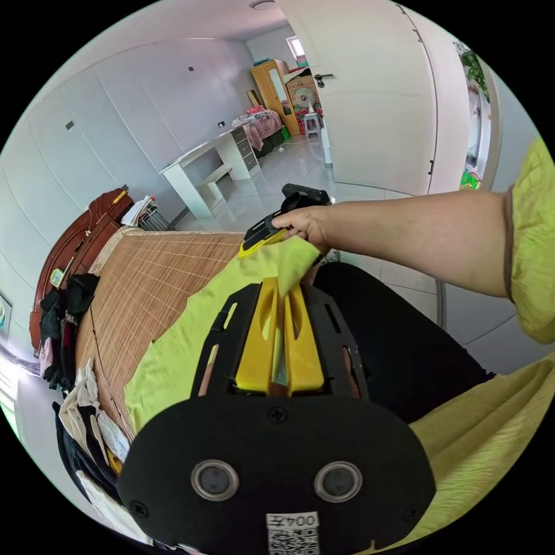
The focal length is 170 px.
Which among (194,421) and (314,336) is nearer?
(194,421)

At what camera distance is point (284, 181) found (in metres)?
2.029

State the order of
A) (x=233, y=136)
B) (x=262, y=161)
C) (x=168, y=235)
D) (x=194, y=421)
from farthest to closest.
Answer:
(x=262, y=161)
(x=233, y=136)
(x=168, y=235)
(x=194, y=421)

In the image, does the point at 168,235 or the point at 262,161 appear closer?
the point at 168,235

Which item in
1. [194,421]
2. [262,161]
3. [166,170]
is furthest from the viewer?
[262,161]

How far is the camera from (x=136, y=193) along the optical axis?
168.0 cm

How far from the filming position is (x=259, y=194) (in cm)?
200.6

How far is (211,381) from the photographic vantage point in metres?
0.058

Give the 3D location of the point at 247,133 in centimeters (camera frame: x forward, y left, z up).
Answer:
(224.4, 49.1, 239.5)

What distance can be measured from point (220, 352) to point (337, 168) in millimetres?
1955

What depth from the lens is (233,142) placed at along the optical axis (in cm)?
191.4

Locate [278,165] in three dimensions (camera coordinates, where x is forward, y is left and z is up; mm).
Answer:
(2415, -17, 1785)

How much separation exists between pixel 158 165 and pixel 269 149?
2124mm

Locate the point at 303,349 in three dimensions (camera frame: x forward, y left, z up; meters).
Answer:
(0.072, -0.012, -0.032)

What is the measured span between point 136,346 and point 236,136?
8.643 feet

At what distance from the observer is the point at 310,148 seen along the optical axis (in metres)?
2.549

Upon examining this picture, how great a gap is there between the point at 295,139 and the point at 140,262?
398.5cm

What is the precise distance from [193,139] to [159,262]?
2741mm

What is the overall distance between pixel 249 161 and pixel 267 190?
809 mm

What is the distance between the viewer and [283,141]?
3203 mm

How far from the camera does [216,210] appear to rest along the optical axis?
210.9 cm

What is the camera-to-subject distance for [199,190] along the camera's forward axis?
6.159 ft

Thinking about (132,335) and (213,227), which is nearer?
(132,335)
